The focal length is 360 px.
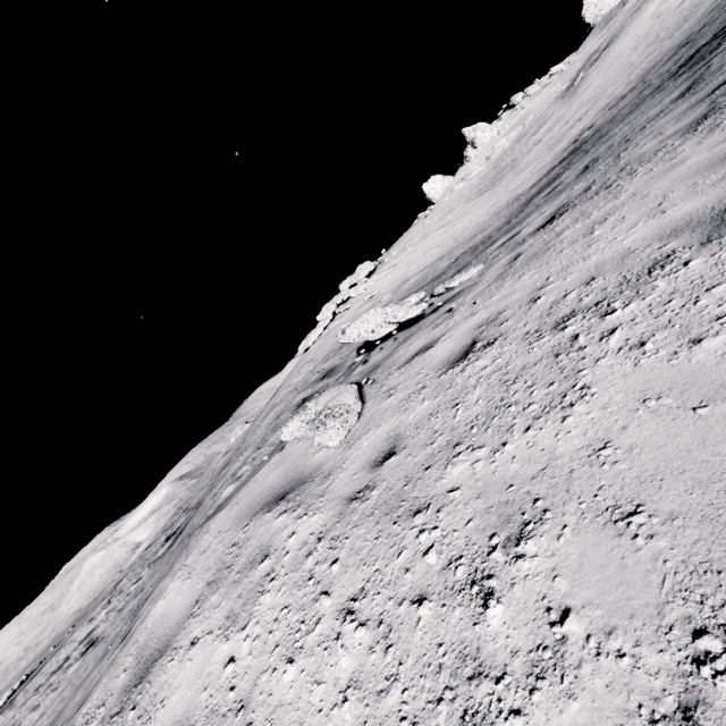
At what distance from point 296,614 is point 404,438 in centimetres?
141

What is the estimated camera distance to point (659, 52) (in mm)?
16516

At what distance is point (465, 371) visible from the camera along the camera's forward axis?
10.8 feet

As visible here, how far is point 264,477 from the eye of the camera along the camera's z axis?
4.59 m

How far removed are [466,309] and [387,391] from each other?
1.73m

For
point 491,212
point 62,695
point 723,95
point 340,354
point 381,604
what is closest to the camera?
point 381,604

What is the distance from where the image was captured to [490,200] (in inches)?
815

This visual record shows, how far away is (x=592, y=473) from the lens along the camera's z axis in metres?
1.59

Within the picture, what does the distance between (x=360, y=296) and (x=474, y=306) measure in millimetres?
15834

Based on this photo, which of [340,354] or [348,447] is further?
[340,354]

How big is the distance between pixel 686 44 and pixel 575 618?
20059 millimetres

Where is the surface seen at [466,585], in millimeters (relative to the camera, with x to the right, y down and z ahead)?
(450, 967, 1575)

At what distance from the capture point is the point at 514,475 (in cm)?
188

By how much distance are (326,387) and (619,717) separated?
7.75m

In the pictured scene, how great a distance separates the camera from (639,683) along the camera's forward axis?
102 cm

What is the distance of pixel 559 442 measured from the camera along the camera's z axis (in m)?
1.86

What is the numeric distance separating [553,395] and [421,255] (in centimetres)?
1805

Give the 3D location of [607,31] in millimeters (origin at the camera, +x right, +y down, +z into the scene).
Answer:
(20414, -27708, 30312)

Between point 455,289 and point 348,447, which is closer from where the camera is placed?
point 348,447

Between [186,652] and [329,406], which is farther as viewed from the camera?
[329,406]

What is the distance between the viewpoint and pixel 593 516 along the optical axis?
1432mm

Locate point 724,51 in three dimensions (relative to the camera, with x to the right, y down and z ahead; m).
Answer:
(8.03, -6.92, 8.07)

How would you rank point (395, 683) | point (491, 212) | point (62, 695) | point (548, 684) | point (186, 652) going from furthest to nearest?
point (491, 212), point (62, 695), point (186, 652), point (395, 683), point (548, 684)
